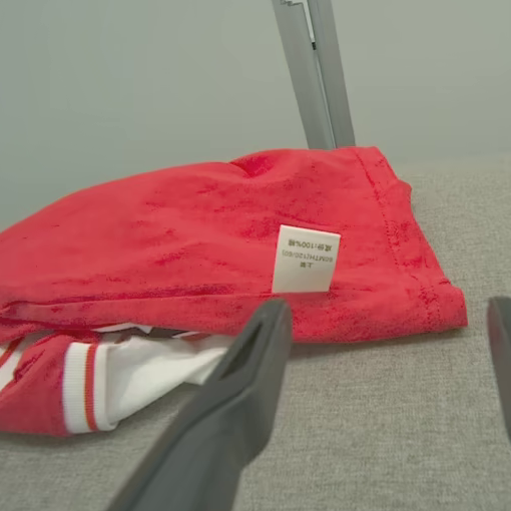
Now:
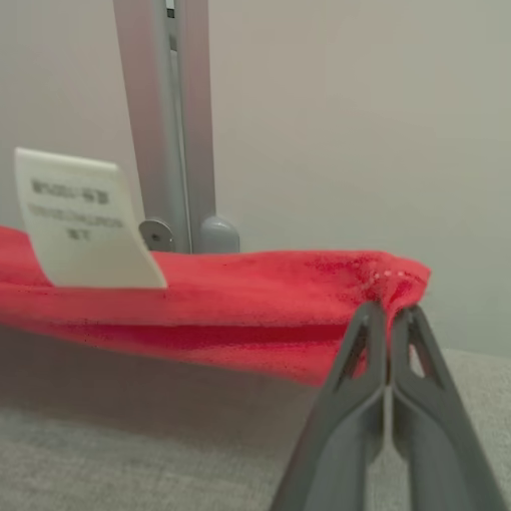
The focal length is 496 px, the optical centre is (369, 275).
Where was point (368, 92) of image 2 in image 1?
[440, 38]
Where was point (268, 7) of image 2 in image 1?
[368, 6]
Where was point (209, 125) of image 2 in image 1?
[345, 92]
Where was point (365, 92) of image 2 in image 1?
[438, 39]
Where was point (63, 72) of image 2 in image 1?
[254, 85]
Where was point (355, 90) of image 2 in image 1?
[432, 39]
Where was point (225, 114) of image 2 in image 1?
[354, 82]
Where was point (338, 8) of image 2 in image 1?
out of view
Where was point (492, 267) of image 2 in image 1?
out of view
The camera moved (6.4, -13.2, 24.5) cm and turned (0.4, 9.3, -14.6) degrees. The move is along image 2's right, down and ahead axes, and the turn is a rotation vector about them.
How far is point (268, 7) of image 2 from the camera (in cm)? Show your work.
Match in image 1: (368, 6)
Lens distortion: small
Corrected for the turn = (368, 6) rotated by (-0.4, -9.3, 14.6) degrees = (356, 8)
Disparity in x = 356 - 268 = 88 px
Pixels from centre = 356 - 369 = -13 px
Depth = (focal length * move right - pixels from centre * move ahead) / disparity = (496 * 6.4 - (-13) * 24.5) / 88 = (3174.4 - (-318.5)) / 88 = 3492.9 / 88 = 39.7 cm
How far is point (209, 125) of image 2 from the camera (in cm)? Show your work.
Match in image 1: (345, 92)
Lens distortion: small
Corrected for the turn = (345, 92) rotated by (-0.4, -9.3, 14.6) degrees = (312, 83)
Disparity in x = 312 - 209 = 103 px
Pixels from centre = 312 - 369 = -57 px
Depth = (focal length * move right - pixels from centre * move ahead) / disparity = (496 * 6.4 - (-57) * 24.5) / 103 = (3174.4 - (-1396.5)) / 103 = 4570.9 / 103 = 44.4 cm
